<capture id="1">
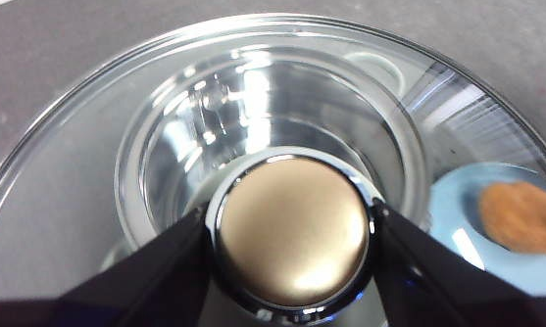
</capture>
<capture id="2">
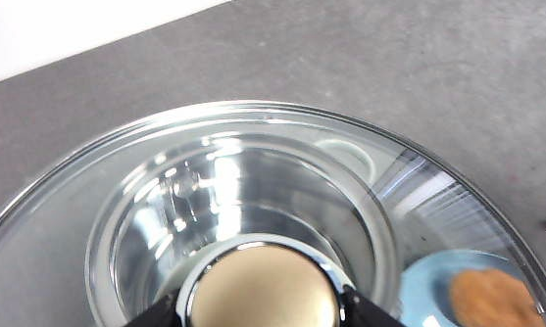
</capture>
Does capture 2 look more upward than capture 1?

yes

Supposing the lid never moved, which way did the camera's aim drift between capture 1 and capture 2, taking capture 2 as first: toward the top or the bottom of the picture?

the bottom

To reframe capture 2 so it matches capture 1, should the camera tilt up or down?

down

